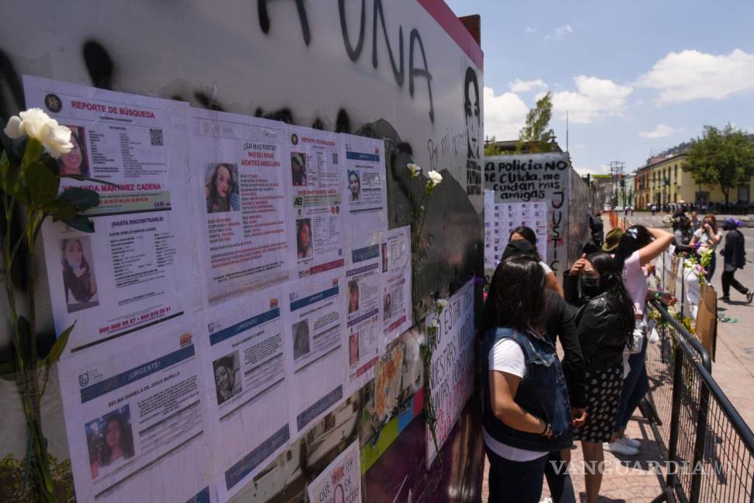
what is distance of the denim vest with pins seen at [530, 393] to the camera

97.8 inches

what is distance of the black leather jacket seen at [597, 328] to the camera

123.6 inches

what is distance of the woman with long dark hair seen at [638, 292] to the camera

160.6 inches

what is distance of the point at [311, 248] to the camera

64.6 inches

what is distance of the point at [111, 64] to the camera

47.0 inches

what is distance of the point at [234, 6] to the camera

55.8 inches

